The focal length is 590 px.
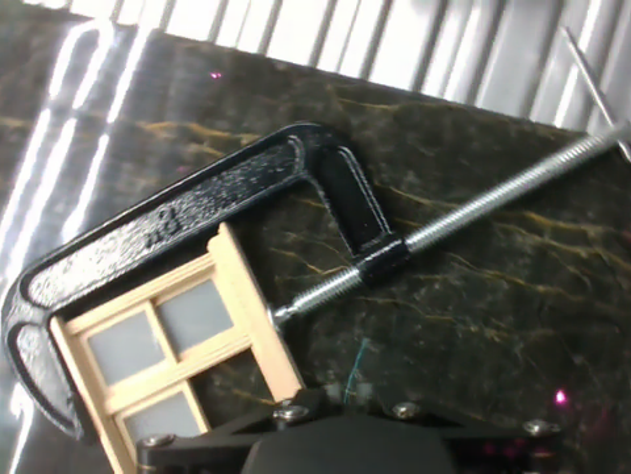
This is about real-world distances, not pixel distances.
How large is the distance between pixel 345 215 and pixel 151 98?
0.576 ft

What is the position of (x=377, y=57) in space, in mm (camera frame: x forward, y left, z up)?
(436, -46, 133)

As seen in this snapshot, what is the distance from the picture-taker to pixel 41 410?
0.45m

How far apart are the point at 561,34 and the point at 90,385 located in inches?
16.50

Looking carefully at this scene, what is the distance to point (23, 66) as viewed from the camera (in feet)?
1.57

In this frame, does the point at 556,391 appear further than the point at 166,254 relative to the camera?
No

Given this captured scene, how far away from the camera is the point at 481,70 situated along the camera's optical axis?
0.42 m

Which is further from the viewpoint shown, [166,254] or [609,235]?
[166,254]

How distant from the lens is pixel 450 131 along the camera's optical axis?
422 millimetres

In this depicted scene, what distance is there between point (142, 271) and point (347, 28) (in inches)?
9.24

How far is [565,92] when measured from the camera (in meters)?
0.41

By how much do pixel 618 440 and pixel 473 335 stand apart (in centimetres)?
11.8

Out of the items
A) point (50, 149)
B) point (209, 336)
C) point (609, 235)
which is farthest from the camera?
point (50, 149)

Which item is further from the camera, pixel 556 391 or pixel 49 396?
pixel 49 396

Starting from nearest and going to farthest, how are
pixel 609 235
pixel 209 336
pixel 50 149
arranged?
pixel 609 235, pixel 209 336, pixel 50 149

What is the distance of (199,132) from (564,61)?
0.892 feet

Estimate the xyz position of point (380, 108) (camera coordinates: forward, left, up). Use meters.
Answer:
(0.432, -0.048, 0.094)

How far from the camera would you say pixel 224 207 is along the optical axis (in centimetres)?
43.2

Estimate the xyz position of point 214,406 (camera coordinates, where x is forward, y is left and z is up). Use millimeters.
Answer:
(440, 73, -123)

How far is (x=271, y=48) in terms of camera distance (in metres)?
0.45

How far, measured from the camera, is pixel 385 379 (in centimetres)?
42.0

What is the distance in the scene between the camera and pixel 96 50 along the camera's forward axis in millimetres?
470

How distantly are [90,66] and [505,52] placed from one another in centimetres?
31.3
